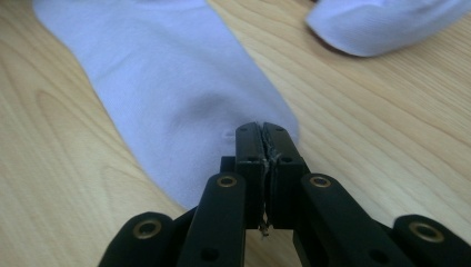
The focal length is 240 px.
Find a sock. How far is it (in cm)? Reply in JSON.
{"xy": [182, 86], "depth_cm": 10.4}
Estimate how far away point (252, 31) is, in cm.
13.8
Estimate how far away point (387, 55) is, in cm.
13.2
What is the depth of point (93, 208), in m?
0.107
